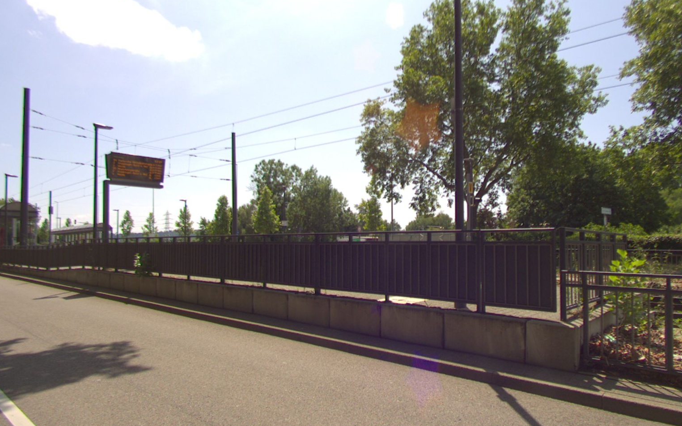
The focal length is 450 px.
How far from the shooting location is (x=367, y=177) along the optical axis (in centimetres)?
3894

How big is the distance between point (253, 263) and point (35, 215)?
79.5ft

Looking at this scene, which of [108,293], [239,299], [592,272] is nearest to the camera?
[592,272]

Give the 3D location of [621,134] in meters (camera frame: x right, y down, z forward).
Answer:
(16.78, -4.55, 25.84)

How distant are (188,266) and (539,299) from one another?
7.70 meters

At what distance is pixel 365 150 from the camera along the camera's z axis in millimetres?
34443

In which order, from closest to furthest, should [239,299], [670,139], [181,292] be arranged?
[239,299], [181,292], [670,139]

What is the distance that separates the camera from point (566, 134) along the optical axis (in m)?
30.7

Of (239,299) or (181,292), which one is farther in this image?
(181,292)

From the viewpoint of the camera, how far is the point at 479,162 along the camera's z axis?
109 feet

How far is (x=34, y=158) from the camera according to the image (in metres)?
23.5

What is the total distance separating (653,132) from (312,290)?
2337 cm

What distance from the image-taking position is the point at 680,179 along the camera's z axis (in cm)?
2397

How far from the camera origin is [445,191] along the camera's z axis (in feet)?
113

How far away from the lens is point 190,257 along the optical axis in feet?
32.7

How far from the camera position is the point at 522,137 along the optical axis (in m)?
28.0

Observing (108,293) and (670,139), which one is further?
(670,139)

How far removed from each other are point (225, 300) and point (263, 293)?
1211 mm

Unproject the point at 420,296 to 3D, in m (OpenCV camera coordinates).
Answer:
(1.03, 1.03, 5.62)

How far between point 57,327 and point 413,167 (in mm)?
32486

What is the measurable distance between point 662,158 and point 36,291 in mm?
28630

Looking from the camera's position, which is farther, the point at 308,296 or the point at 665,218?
the point at 665,218

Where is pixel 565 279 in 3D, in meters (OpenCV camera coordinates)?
(2.34, 0.67, 4.47)
